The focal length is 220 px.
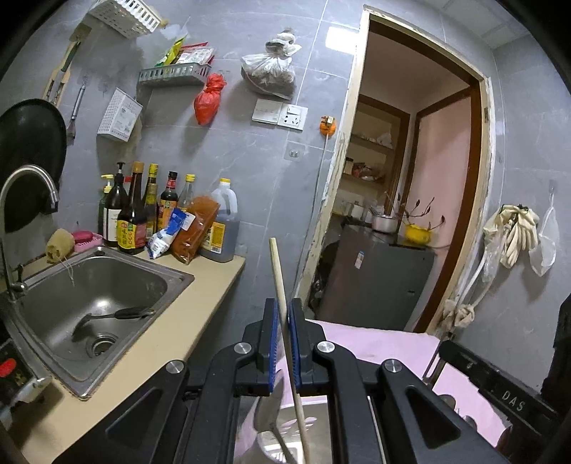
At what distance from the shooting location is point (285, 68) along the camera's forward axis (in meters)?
0.505

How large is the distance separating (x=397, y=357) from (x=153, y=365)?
46.2 cm

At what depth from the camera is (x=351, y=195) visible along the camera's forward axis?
6.574 ft

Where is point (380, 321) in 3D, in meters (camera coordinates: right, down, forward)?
(0.629, 0.465, 1.260)

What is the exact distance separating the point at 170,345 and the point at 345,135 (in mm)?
759

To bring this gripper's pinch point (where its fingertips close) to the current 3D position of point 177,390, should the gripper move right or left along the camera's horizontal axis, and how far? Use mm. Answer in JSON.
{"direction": "left", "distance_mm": 34}

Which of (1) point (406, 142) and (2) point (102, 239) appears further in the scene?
(1) point (406, 142)

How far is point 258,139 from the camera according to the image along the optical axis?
0.652 m

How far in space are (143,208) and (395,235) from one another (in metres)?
1.455

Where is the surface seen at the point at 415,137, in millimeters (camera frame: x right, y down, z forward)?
(1226, -1026, 1563)

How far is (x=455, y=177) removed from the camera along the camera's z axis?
103.6 cm

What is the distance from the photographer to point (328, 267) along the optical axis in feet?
5.681

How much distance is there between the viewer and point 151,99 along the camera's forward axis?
60.5 centimetres

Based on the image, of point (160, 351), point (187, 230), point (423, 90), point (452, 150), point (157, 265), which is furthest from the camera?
point (423, 90)

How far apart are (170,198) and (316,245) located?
0.522 m

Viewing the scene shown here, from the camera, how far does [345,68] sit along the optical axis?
56.8 cm

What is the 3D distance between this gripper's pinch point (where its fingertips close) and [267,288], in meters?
0.670

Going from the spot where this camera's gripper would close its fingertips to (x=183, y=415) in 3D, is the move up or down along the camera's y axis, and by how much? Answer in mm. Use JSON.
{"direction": "down", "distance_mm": 21}

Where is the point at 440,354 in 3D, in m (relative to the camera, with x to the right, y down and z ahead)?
(0.135, 0.090, 0.136)

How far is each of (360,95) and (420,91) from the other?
0.623 metres

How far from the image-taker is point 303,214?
0.720 meters

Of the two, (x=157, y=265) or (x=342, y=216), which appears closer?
(x=157, y=265)

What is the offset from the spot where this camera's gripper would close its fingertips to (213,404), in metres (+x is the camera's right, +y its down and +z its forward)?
(-0.020, 0.011, -0.080)

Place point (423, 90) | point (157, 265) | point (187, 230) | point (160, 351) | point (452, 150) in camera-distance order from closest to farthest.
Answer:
point (160, 351), point (157, 265), point (187, 230), point (452, 150), point (423, 90)

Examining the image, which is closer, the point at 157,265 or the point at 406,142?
the point at 157,265

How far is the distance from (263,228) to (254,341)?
2.157 feet

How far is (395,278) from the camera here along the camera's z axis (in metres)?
1.170
